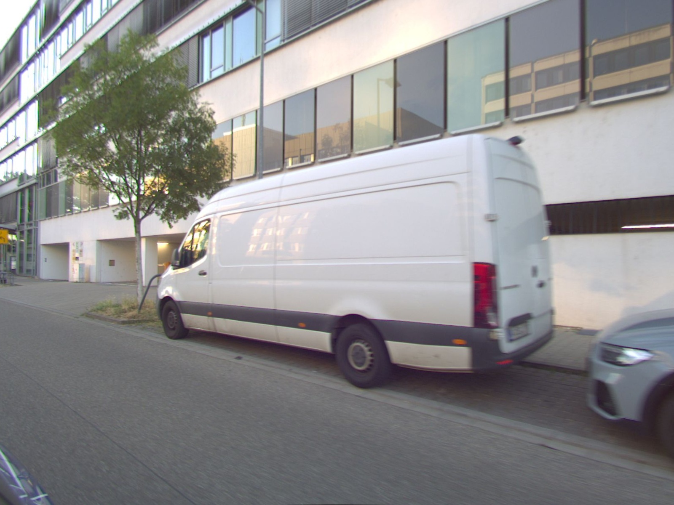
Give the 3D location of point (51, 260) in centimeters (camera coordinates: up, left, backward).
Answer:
(-54, 2101, -3100)

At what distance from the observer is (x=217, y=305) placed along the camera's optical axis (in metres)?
6.46

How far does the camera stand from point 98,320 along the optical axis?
32.5ft

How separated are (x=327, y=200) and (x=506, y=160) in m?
2.04

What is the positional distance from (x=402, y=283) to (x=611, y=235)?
5356 mm

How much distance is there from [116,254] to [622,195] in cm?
2452

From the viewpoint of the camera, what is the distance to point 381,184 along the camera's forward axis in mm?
4502

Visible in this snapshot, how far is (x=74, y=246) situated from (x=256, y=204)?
2468 centimetres

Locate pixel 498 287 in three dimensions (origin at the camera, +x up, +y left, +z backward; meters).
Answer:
(-0.30, -1.41, -3.66)

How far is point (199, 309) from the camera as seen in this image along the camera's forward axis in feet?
22.1

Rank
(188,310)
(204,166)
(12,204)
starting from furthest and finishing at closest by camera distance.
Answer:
(12,204) > (204,166) > (188,310)

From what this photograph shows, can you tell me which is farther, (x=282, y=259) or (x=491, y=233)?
(x=282, y=259)

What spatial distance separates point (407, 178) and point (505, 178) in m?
0.94

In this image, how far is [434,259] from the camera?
4.00 meters

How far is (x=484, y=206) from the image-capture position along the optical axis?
147 inches

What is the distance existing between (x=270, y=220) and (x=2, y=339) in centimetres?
598

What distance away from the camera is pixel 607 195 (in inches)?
296

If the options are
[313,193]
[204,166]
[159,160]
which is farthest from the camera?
[204,166]

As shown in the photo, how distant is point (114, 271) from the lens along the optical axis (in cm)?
2419

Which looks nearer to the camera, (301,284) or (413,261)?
(413,261)

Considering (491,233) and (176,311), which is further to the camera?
(176,311)

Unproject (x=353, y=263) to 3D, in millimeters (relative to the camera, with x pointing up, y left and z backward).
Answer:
(-120, -183, -4623)

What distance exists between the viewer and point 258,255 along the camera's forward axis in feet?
19.0
